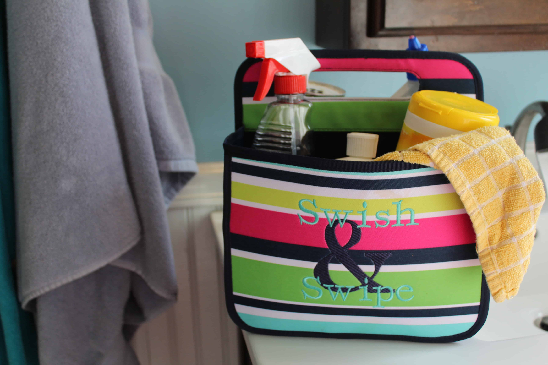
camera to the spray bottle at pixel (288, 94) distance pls Roughly 514 millimeters.
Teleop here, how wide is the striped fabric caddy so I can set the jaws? Roughly 286 millimeters.
